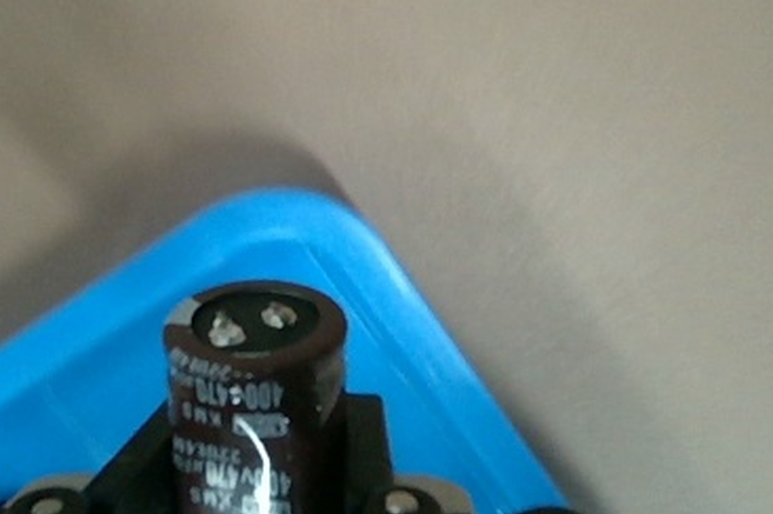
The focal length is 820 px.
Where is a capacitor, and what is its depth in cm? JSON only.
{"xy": [255, 346], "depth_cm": 13.1}
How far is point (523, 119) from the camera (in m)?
0.252
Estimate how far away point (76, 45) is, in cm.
23.6
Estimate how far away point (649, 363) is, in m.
0.280
